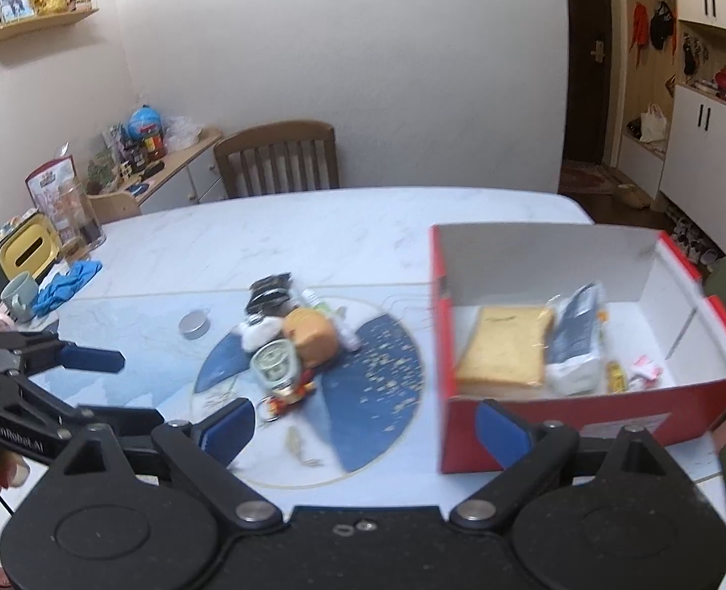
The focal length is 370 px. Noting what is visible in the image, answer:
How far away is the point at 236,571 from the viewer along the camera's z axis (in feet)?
0.13

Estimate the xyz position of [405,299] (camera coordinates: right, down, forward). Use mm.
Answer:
(50, 5, 442)

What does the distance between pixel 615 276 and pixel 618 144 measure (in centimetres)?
289.1

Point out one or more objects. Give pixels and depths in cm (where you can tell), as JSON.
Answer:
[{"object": "grey-green mug", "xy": [17, 294]}, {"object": "open red cardboard box", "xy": [577, 415], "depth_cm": 20.0}, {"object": "yellow sponge-like slab", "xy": [506, 355], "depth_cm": 30.8}, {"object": "crumpled blue glove", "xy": [67, 287], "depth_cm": 55.3}, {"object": "white marble desk", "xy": [285, 229], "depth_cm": 61.3}, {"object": "black packet", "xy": [270, 290], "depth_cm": 43.3}]

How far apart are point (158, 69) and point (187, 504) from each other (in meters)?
1.55

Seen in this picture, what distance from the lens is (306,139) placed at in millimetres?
1186

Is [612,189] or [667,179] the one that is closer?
[667,179]

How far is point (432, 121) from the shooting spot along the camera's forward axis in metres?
1.19

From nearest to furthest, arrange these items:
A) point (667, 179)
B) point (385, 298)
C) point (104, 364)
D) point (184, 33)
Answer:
1. point (104, 364)
2. point (385, 298)
3. point (184, 33)
4. point (667, 179)

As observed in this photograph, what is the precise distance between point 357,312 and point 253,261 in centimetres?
20.7

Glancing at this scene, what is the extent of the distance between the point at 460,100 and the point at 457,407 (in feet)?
4.00

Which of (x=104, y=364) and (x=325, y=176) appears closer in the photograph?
(x=104, y=364)

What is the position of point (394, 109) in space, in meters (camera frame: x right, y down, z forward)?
(0.105, -0.640, 1.179)

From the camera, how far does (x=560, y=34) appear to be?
0.92 meters

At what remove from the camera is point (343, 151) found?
1.28 meters

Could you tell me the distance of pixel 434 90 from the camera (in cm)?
112.2

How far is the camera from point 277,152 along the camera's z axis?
1260mm

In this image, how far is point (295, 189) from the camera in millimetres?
1338
